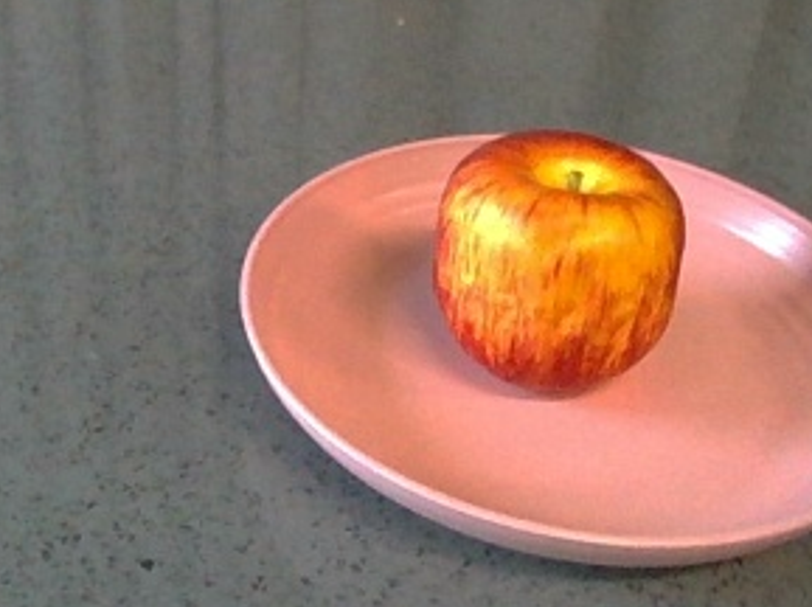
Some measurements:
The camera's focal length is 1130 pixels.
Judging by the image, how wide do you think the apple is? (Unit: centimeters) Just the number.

6.6

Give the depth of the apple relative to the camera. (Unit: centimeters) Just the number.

29.5

